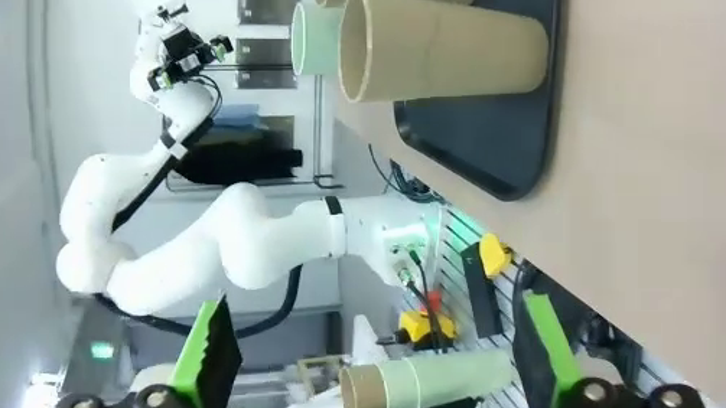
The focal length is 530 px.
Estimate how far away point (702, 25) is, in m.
0.258
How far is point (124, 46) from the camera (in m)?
3.929
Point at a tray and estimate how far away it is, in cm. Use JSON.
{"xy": [494, 139], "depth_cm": 49.5}
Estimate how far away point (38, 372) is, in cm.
324.2
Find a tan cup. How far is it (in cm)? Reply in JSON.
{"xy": [407, 48], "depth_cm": 36.0}
